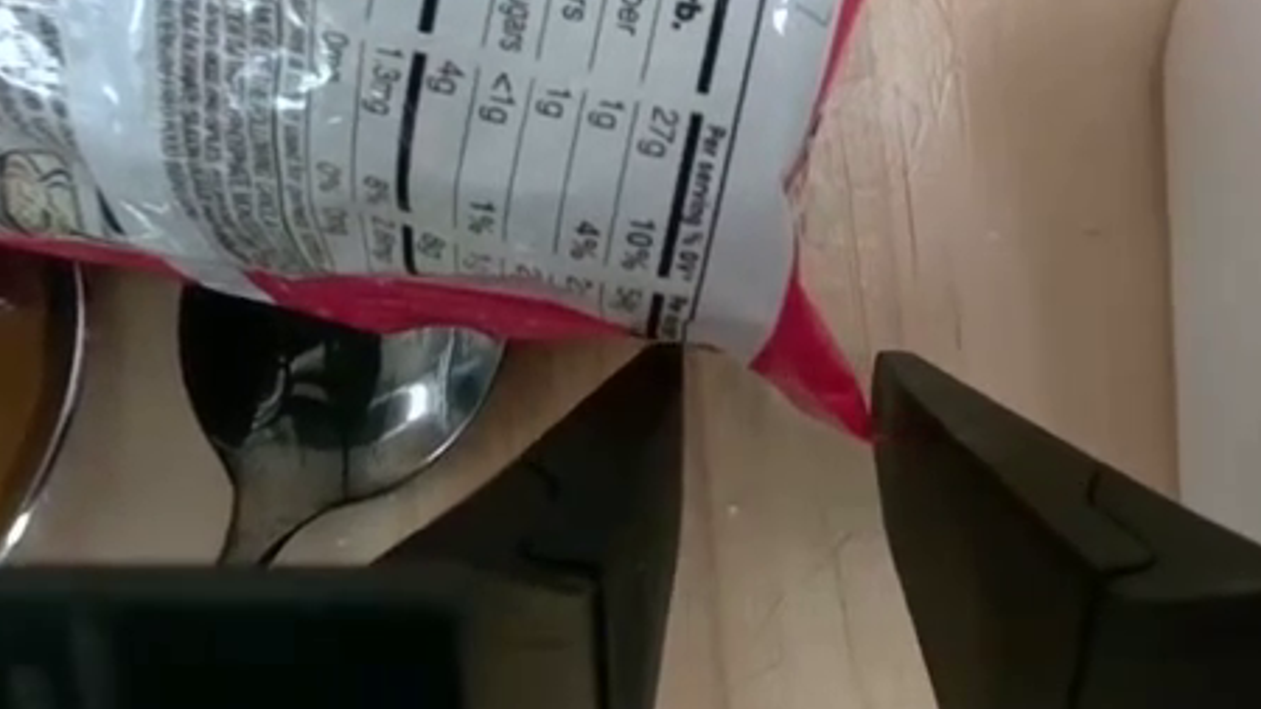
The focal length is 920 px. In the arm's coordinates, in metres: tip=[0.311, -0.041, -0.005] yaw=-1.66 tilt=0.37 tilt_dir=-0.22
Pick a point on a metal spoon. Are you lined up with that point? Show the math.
Metal spoon: pixel (337, 396)
Where the gripper would land: (786, 387)
Error right in the image ≈ -0.053 m
Error up in the image ≈ -0.002 m
Image right, in the arm's axes = (cos(yaw), sin(yaw)) = (cos(-1.66), sin(-1.66)) = (-0.089, -0.996)
Image up, in the arm's axes = (-sin(yaw), cos(yaw)) = (0.996, -0.089)
Move = error right · image right + error up · image up = -0.053 · (-0.089, -0.996) + (-0.002) · (0.996, -0.089) = (0.003, 0.053) m
Target = tip + move = (0.311, -0.041) + (0.003, 0.053) = (0.314, 0.012) m
Distance to move = √(0.003² + 0.053²) = 0.053 m
Lined up (within 0.02 m)? 0.053 ≥ 0.02, so no
